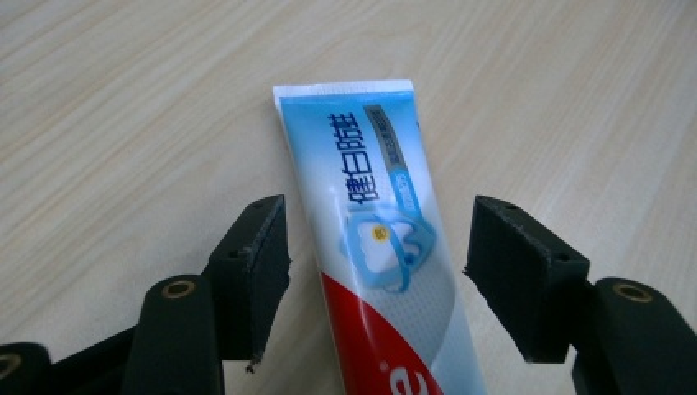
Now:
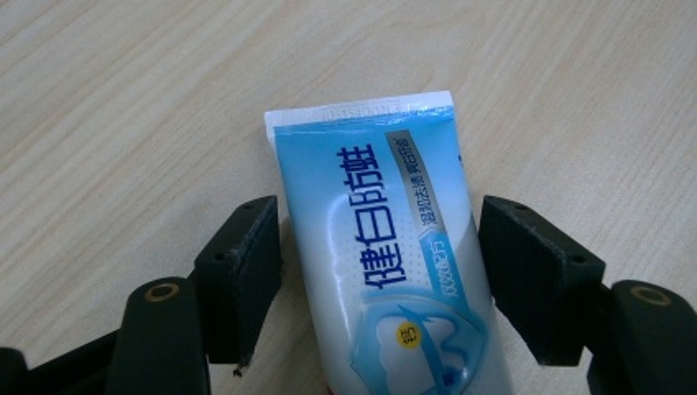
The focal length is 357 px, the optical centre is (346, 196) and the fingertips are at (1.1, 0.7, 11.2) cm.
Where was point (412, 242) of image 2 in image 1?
[383, 175]
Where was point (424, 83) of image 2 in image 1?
[387, 74]
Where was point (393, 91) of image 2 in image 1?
[367, 78]
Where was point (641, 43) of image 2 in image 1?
[542, 53]
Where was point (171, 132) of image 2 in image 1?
[188, 105]
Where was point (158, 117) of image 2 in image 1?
[177, 94]
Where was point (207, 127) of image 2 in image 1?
[218, 102]
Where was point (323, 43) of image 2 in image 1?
[309, 44]
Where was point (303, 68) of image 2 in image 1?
[294, 60]
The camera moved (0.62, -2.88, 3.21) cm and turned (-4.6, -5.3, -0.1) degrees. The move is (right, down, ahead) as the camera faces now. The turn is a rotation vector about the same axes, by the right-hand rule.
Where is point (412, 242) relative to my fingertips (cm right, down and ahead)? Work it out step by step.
Same point in image 1: (383, 175)
Lens distortion: small
Without the rotation = (383, 175) rotated by (4.6, 5.3, 0.1) degrees = (417, 146)
Disparity in y = 146 − 242 = -96 px
Pixels from centre = 146 − 196 = -50 px
Depth = (focal length × move down − pixels from centre × move ahead) / disparity = (357 × (-2.88) − (-50) × 3.21) / (-96) = (-1028.16 − (-160.5)) / (-96) = -867.66 / (-96) = 9.0 cm
Right of the camera = (x − centre x) × depth / focal length = (412 − 346) × 9.0 / 357 = 1.7 cm
Down from the camera = (y − centre y) × depth / focal length = (242 − 196) × 9.0 / 357 = 1.2 cm
From the fingertips = (right, down, depth) − fingertips = (1.7, 1.2, 9.0) − (1.1, 0.7, 11.2) = (0.6, 0.5, -2.2) cm
Between the fingers? yes
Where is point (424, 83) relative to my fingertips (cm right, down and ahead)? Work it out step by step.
Same point in image 1: (387, 74)
Lens distortion: small
Without the rotation = (387, 74) rotated by (4.6, 5.3, 0.1) degrees = (423, 39)
Disparity in y = 39 − 83 = -44 px
Pixels from centre = 39 − 196 = -157 px
Depth = (focal length × move down − pixels from centre × move ahead) / disparity = (357 × (-2.88) − (-157) × 3.21) / (-44) = (-1028.16 − (-503.97)) / (-44) = -524.19 / (-44) = 11.9 cm
Right of the camera = (x − centre x) × depth / focal length = (424 − 346) × 11.9 / 357 = 2.6 cm
Down from the camera = (y − centre y) × depth / focal length = (83 − 196) × 11.9 / 357 = -3.8 cm
From the fingertips = (right, down, depth) − fingertips = (2.6, -3.8, 11.9) − (1.1, 0.7, 11.2) = (1.5, -4.5, 0.7) cm
Between the fingers? no
